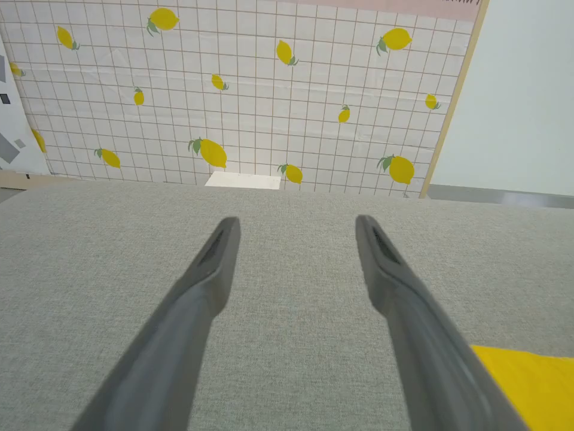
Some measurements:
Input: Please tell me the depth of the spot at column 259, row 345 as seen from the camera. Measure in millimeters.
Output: Approx. 208mm.
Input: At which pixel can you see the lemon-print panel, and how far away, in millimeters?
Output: column 263, row 90, 790mm
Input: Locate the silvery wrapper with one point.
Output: Not in the image.
